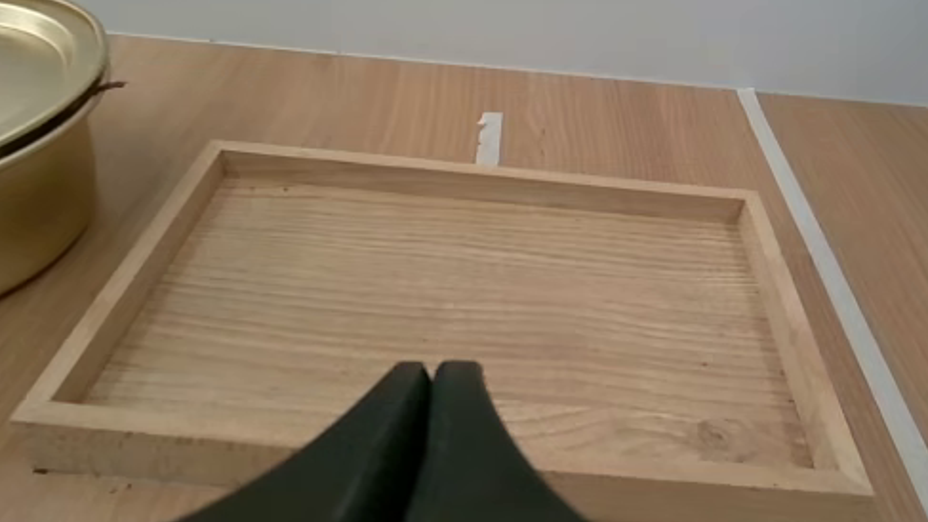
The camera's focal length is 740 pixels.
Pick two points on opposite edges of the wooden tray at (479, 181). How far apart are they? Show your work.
Real size ≈ 26.0 cm
Edges: (93, 301), (826, 369)
Size in the image = sqrt((826 - 93)^2 + (369 - 301)^2) = 736 px
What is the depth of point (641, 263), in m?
0.324
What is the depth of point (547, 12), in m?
0.463
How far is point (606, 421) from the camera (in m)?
0.255
